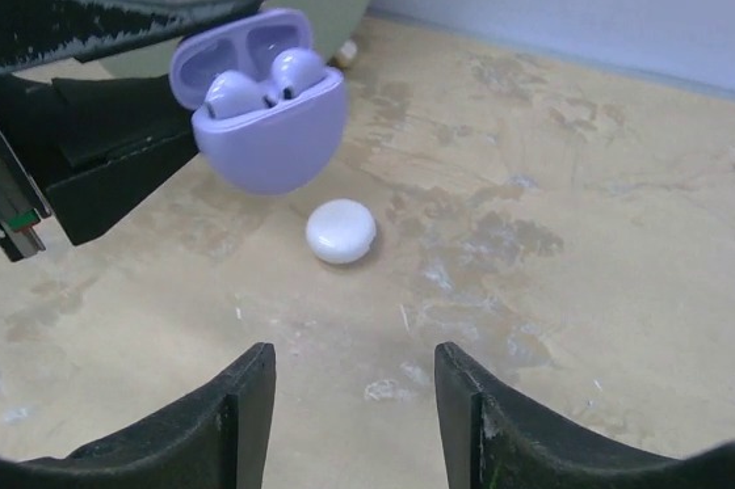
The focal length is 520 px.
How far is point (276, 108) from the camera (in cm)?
14.7
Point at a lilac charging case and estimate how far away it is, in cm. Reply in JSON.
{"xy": [269, 151], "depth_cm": 15.3}
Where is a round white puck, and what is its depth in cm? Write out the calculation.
Position in the image: (340, 227)
Edges: (312, 246), (371, 216)
Size in pixels = sqrt((371 - 312)**2 + (246 - 216)**2) = 66 px
True size ~ 4.6 cm
Depth = focal length * true size / size in pixels = 520 * 4.6 / 66 = 36.2 cm
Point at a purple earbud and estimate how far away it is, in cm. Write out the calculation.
Position in the image: (295, 68)
Edges: (276, 83), (318, 56)
Size in pixels = sqrt((318 - 276)**2 + (83 - 56)**2) = 50 px
True size ~ 1.5 cm
Depth = focal length * true size / size in pixels = 520 * 1.5 / 50 = 15.6 cm
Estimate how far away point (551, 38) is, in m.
0.460
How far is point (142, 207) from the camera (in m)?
0.412
